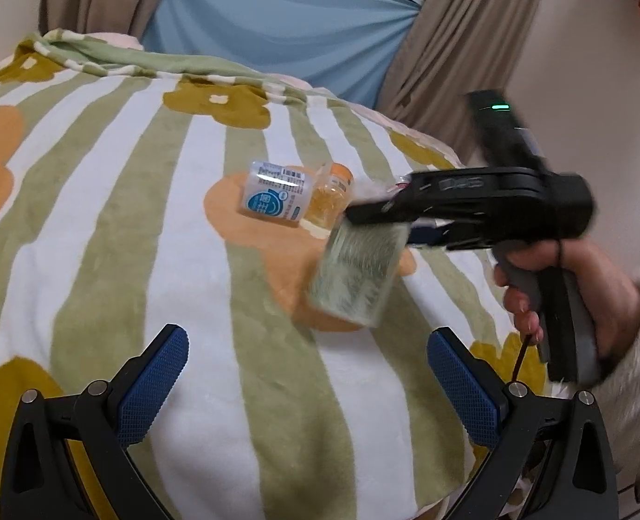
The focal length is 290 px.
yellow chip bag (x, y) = Yellow chip bag not visible.
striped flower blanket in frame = Y.
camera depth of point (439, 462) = 8 inches.
